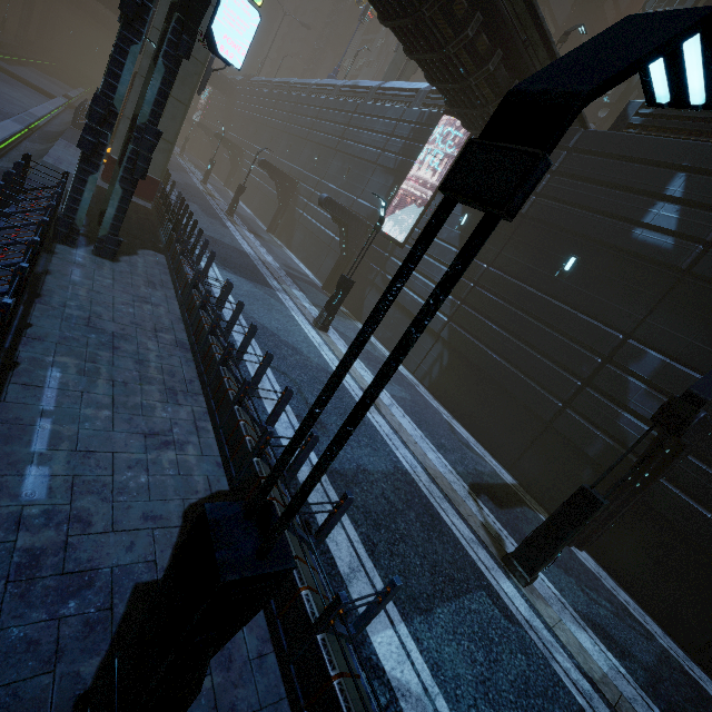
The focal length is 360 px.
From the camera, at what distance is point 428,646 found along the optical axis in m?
5.09

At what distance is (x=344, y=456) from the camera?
8.02 meters

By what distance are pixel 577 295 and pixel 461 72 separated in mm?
8541

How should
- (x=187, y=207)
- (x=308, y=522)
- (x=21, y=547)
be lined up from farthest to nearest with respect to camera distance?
1. (x=187, y=207)
2. (x=308, y=522)
3. (x=21, y=547)

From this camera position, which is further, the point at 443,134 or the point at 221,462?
the point at 443,134

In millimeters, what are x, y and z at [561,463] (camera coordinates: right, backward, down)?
(6829, -11844, 3572)

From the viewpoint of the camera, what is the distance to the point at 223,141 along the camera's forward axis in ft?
134

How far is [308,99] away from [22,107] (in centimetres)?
2152

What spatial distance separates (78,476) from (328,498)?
12.5ft

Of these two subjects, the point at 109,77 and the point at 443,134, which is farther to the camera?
the point at 443,134

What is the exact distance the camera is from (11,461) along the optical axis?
4.15 meters

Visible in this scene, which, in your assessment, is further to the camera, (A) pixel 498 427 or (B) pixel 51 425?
(A) pixel 498 427

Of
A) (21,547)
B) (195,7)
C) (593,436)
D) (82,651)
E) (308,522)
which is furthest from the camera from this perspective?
(593,436)

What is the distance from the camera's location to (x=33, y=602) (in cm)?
325

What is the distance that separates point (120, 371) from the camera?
253 inches

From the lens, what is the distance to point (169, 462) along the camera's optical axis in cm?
534

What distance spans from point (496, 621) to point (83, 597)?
627 centimetres

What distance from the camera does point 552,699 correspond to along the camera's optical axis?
18.0 ft

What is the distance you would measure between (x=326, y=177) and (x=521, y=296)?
1981cm

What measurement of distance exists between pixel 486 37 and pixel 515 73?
5.45ft

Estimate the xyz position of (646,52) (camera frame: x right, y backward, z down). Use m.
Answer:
(1.04, -1.27, -1.08)

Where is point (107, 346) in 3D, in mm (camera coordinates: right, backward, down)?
(-4739, -6785, -180)

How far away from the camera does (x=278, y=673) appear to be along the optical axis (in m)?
3.82
